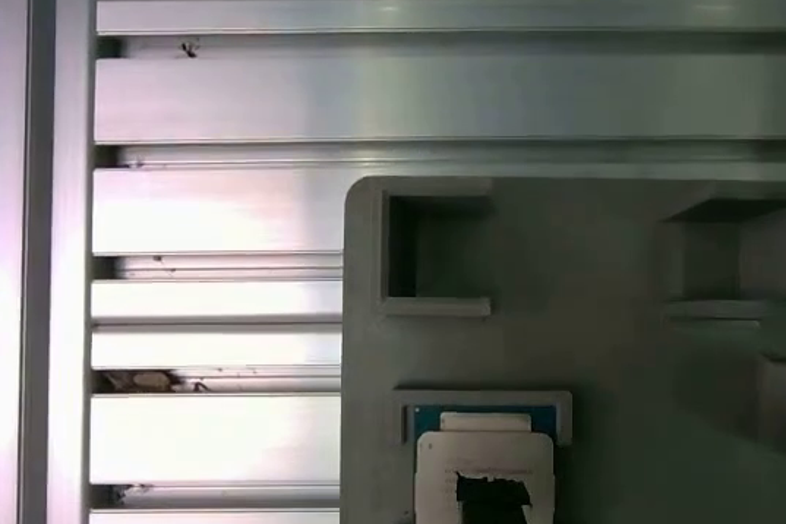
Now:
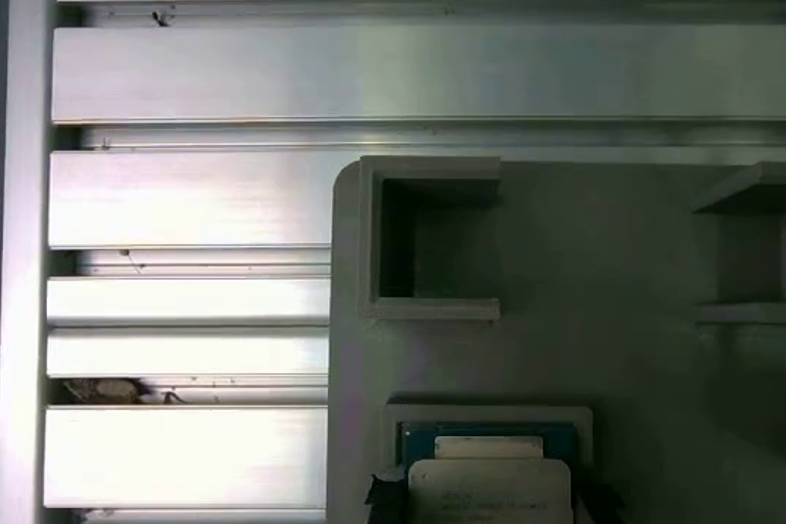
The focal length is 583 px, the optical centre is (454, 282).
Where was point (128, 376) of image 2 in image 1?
[161, 368]
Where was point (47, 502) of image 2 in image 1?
[93, 480]
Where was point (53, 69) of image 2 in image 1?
[94, 96]
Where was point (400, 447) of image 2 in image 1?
[406, 427]
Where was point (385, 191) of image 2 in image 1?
[392, 205]
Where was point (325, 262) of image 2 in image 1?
[336, 266]
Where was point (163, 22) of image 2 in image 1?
[190, 52]
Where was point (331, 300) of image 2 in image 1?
[343, 300]
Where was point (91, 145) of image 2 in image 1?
[127, 162]
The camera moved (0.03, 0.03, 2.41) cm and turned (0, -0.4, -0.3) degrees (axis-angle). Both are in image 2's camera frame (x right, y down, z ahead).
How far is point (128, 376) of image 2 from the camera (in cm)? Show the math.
Match in image 1: (161, 368)
Lens distortion: small
Corrected for the turn = (161, 368) rotated by (0, 0.4, 0.3) degrees = (166, 366)
Shift in x = 166 - 128 = 38 px
Pixels from centre = 166 - 454 = -288 px
Depth = (focal length · move right - pixels from centre · move ahead) / shift = (583 · 0.03 - (-288) · 2.41) / 38 = (17.49 - (-694.08)) / 38 = 711.57 / 38 = 18.7 cm
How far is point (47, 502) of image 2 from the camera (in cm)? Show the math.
Match in image 1: (93, 480)
Lens distortion: small
Corrected for the turn = (93, 480) rotated by (0, 0.4, 0.3) degrees = (98, 477)
Shift in x = 98 - 47 = 51 px
Pixels from centre = 98 - 454 = -356 px
Depth = (focal length · move right - pixels from centre · move ahead) / shift = (583 · 0.03 - (-356) · 2.41) / 51 = (17.49 - (-857.96)) / 51 = 875.45 / 51 = 17.2 cm
